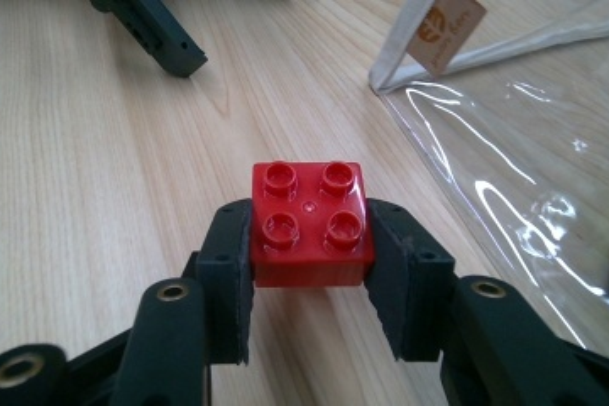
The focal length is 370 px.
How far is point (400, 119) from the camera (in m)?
0.170
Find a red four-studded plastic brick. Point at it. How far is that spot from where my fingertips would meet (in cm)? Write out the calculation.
Where the fingertips would meet: at (307, 224), depth ≈ 11.2 cm
Red four-studded plastic brick: at (312, 242), depth ≈ 8.8 cm
Forward = object depth − fingertip depth = 8.8 − 11.2 = -2.4 cm
Right of the fingertips ≈ -0.1 cm
Down from the fingertips ≈ 0.3 cm
Total distance = √(forward² + right² + down²) = √((-2.4)² + (-0.1)² + 0.3²) = 2.4 cm
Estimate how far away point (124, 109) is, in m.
0.174
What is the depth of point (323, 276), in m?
0.089
